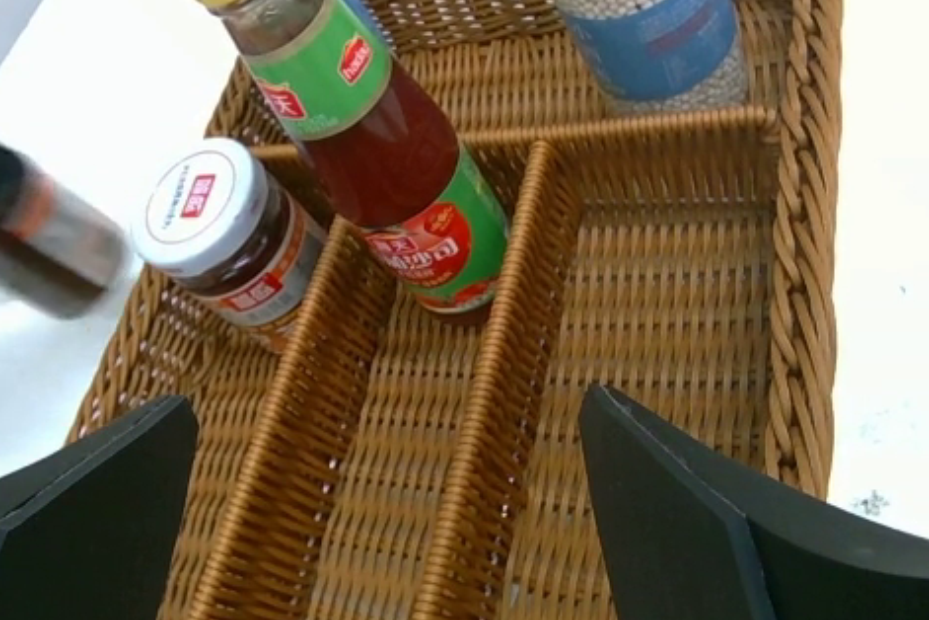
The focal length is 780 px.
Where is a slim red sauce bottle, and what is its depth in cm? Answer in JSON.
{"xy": [393, 166], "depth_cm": 25.9}
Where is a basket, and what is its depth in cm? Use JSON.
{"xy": [389, 601], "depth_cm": 29.8}
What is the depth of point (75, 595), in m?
0.097
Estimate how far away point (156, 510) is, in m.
0.127
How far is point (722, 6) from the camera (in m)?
0.281
